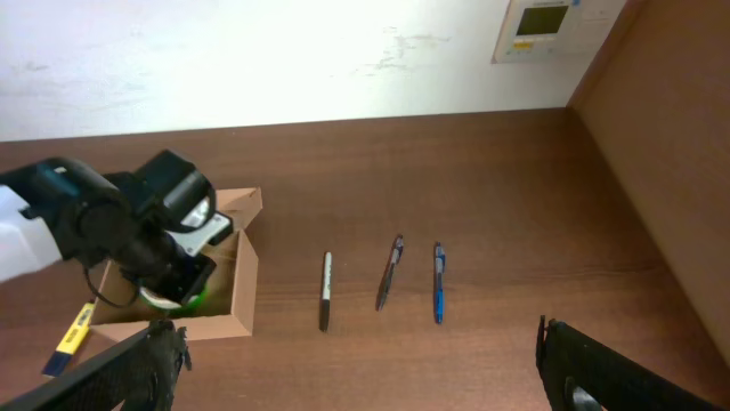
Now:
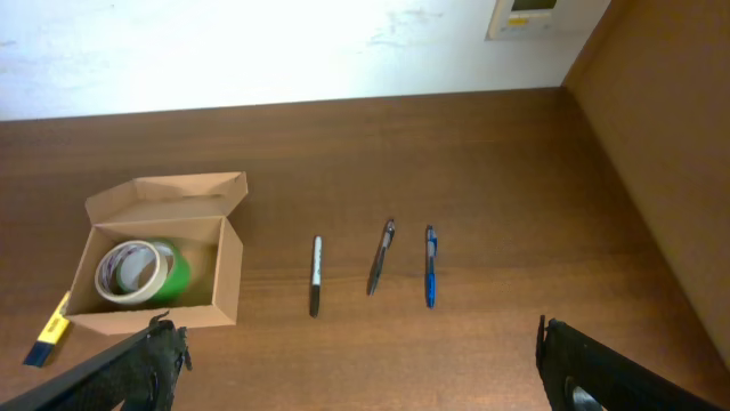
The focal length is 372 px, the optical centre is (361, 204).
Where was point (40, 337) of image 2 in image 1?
[58, 347]
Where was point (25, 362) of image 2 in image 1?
[44, 372]
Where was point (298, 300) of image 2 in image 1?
[308, 315]
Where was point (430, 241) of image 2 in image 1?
[438, 257]
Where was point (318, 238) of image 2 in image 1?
[328, 253]
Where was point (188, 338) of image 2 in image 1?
[201, 351]
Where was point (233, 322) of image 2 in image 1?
[249, 333]
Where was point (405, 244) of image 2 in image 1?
[413, 261]
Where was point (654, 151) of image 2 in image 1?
[659, 169]
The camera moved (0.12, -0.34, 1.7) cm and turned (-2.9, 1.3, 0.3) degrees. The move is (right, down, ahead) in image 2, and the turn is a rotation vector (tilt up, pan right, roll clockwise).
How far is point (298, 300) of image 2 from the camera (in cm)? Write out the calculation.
In image 1: (308, 315)
Lens distortion: small
Without the rotation = (308, 315) rotated by (2.9, -1.3, -0.3) degrees = (301, 295)
Parallax in y = 295 − 300 = -5 px, too small to triangulate
Depth ≈ 57.7 cm
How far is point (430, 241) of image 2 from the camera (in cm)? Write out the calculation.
In image 1: (438, 257)
Lens distortion: small
Without the rotation = (438, 257) rotated by (2.9, -1.3, -0.3) degrees = (429, 237)
Parallax in y = 237 − 241 = -4 px, too small to triangulate
Depth ≈ 62.9 cm
